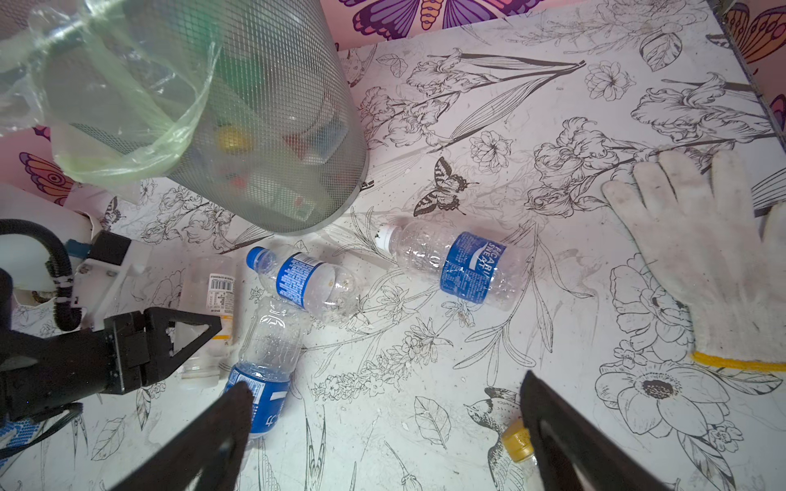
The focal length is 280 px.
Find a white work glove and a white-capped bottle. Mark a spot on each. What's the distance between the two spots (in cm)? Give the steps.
White work glove: pixel (701, 255), depth ≈ 27.6 cm
White-capped bottle: pixel (459, 266), depth ≈ 27.3 cm
Offset across the image ≈ 24.3 cm
Depth offset = 27.6 − 27.3 = 0.3 cm
Distance = √(offset across the image² + depth offset²) = √(24.3² + 0.3²) = 24.3 cm
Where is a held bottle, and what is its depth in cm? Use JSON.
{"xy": [210, 298], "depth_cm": 37.3}
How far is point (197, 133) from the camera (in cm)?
20.3
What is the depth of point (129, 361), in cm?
24.9
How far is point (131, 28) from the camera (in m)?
0.138
